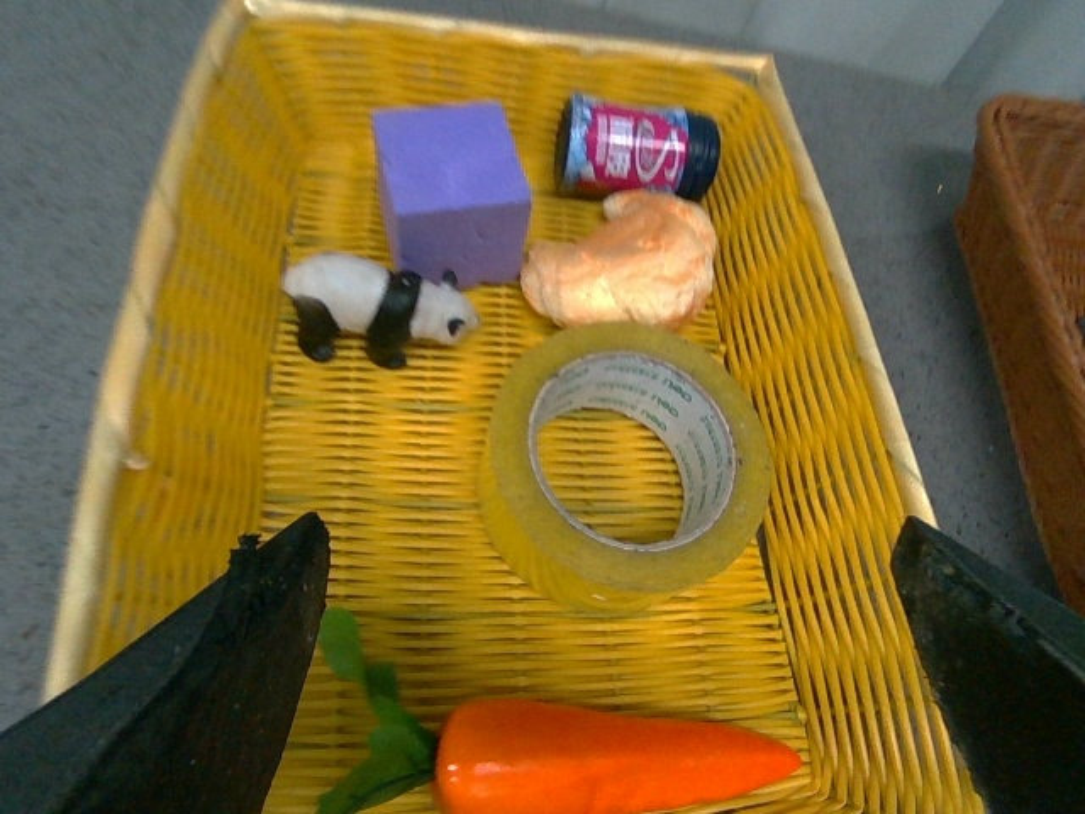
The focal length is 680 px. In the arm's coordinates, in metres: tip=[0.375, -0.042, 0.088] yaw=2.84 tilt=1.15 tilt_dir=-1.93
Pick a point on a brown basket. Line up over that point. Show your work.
Brown basket: pixel (1023, 212)
Going straight down, the gripper lands at: (495, 733)
Offset right in the image ≈ 0.256 m
Offset up in the image ≈ 0.249 m
Image right, in the arm's axes = (cos(yaw), sin(yaw)) = (cos(2.84), sin(2.84)) = (-0.955, 0.297)
Image up, in the arm's axes = (-sin(yaw), cos(yaw)) = (-0.297, -0.955)
Move = offset right × image right + offset up × image up = 0.256 × (-0.955, 0.297) + 0.249 × (-0.297, -0.955) = (-0.318, -0.162) m
Target = tip + move = (0.375, -0.042) + (-0.318, -0.162) = (0.057, -0.204) m
Length of the move = √((-0.318)² + (-0.162)²) = 0.357 m
Lined up already (within 0.02 m)? 0.357 ≥ 0.02, so no
